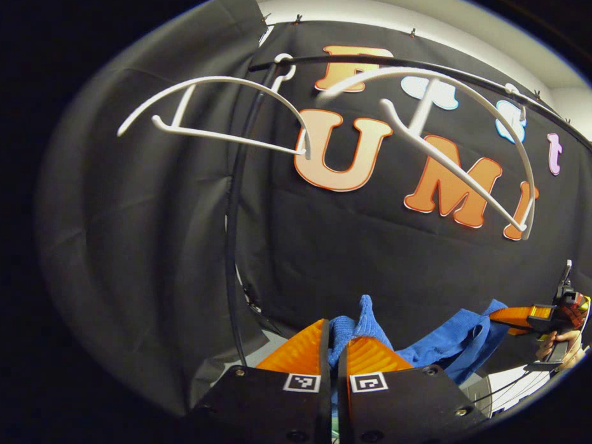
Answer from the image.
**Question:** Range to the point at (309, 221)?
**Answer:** Estimated at 0.751 meters.

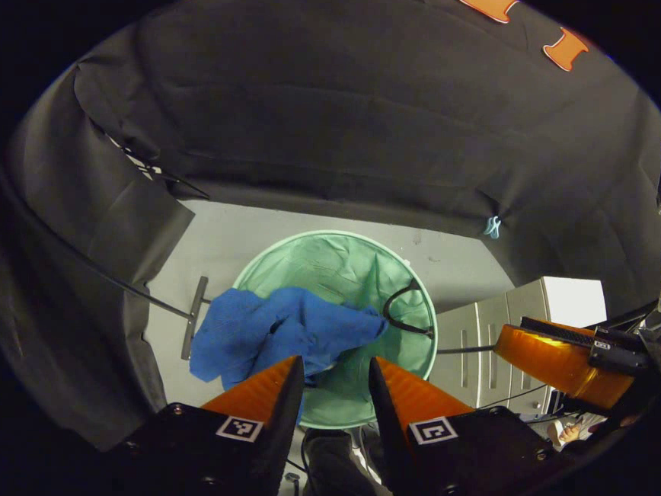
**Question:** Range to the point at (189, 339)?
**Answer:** Estimated at 0.330 meters.

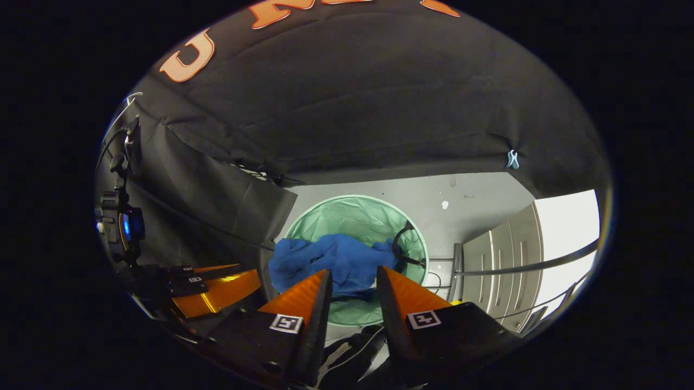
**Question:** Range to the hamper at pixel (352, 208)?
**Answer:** Estimated at 0.539 meters.

